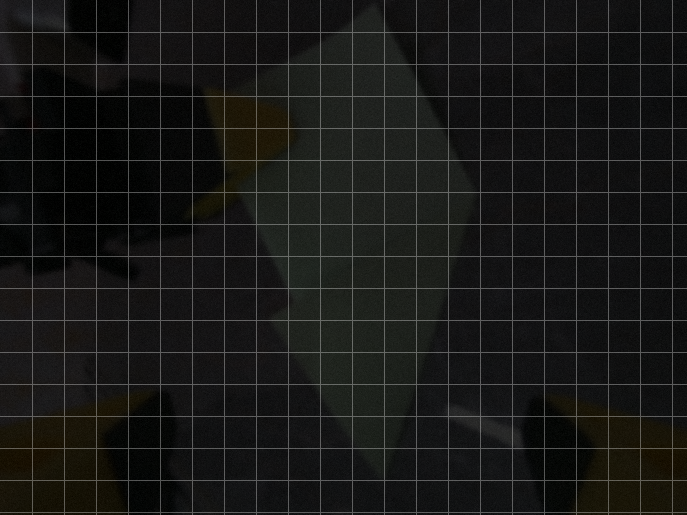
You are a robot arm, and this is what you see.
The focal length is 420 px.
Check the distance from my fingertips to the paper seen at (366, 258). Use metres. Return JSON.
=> {"value_m": 0.099}
